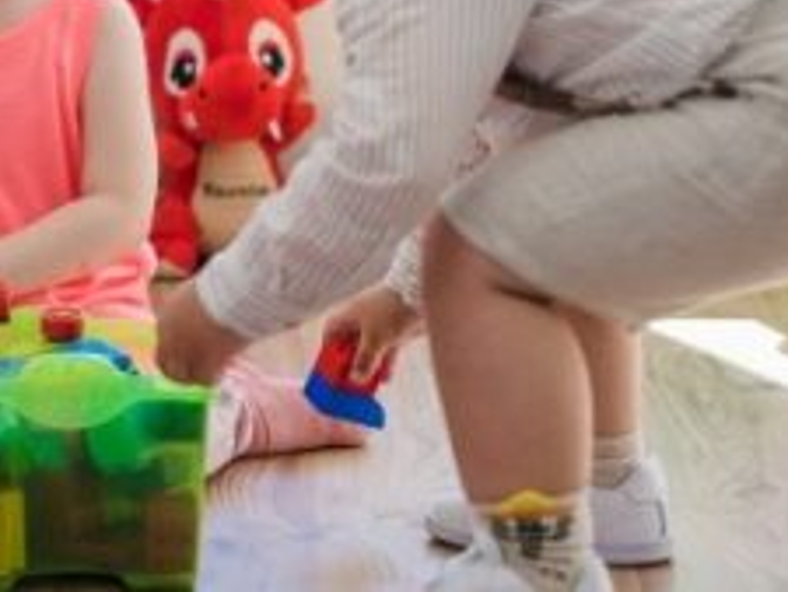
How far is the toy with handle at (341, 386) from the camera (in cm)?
174.2
